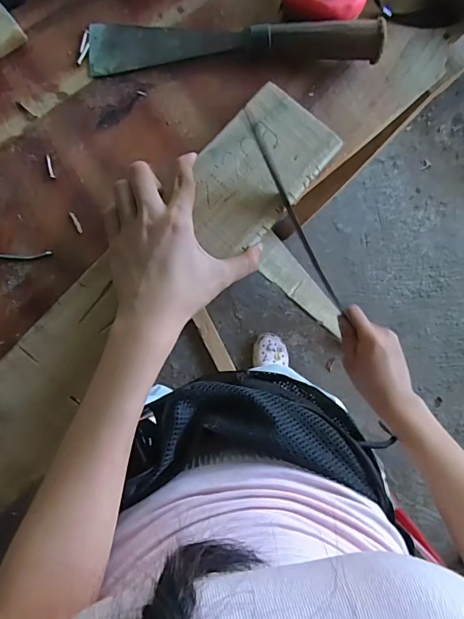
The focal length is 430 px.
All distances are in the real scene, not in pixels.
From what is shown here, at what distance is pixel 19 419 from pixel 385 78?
43.1 centimetres

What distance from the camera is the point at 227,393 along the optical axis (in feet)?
1.214

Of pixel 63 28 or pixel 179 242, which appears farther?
pixel 63 28

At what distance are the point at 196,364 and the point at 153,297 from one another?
3.116 ft

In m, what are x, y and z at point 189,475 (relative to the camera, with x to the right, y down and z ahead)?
(-0.036, 0.138, 0.362)

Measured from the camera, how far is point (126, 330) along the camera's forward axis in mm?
308

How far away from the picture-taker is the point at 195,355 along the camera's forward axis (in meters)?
1.243

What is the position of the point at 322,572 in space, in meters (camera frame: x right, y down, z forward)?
(0.040, 0.116, 0.192)

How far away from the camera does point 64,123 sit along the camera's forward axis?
370mm

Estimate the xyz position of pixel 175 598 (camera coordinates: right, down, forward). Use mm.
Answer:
(-20, 103, 155)

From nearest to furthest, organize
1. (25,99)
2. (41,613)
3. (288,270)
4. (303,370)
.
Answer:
(41,613) < (25,99) < (288,270) < (303,370)

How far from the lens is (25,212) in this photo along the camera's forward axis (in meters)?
0.363

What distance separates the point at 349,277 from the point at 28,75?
108.2 centimetres

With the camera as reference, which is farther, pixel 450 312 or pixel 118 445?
pixel 450 312

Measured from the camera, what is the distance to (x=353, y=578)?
18.6cm

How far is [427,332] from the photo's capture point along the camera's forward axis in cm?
130.1

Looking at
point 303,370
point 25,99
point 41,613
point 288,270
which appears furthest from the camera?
point 303,370

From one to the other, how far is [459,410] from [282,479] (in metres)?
1.178

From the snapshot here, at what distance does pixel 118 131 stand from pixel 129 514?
0.316 metres

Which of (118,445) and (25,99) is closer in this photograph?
(118,445)

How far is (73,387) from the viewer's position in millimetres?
343

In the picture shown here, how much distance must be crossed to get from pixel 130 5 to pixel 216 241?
0.753 feet

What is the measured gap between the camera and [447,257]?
1.329 meters
